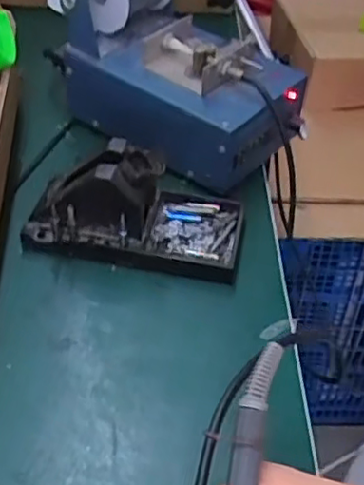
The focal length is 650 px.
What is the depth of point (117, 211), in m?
0.45
